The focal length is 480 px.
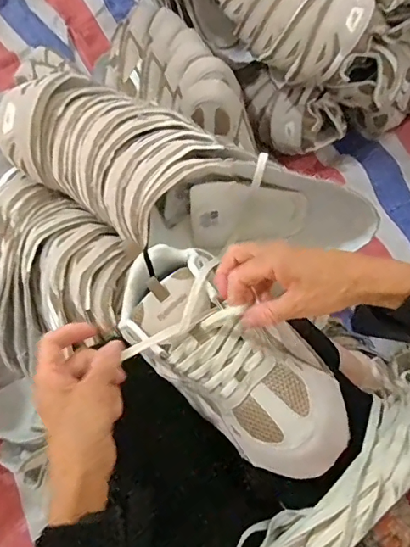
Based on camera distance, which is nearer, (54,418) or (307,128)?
(54,418)

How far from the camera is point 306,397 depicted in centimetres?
39.9

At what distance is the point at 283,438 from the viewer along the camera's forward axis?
0.39 m

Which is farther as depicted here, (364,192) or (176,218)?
(364,192)

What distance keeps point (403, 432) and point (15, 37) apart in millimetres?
1157

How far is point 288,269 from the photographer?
373mm

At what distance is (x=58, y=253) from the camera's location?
0.56 meters

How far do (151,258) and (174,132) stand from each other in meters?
0.14

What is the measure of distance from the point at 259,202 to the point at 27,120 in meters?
0.31

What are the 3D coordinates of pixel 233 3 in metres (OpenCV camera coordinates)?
(0.046, -0.435, 0.772)

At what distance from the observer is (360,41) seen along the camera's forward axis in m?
0.69

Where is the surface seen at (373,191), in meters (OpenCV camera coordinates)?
(0.307, -0.151, 0.885)

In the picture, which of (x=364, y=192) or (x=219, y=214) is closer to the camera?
(x=219, y=214)

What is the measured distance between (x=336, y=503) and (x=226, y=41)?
818 millimetres

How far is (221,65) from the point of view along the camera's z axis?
0.78 m

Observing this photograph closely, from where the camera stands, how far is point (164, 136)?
0.53 m

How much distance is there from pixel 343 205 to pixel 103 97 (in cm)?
33.2

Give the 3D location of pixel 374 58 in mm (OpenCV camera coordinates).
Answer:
(273, -347, 778)

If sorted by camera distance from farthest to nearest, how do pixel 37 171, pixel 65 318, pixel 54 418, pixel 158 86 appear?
pixel 158 86 > pixel 37 171 > pixel 65 318 > pixel 54 418

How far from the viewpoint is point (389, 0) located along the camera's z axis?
27.44 inches

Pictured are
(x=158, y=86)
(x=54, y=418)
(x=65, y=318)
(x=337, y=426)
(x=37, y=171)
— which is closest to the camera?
(x=54, y=418)

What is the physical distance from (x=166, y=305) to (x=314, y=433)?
0.17m

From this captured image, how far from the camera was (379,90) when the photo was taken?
2.611ft
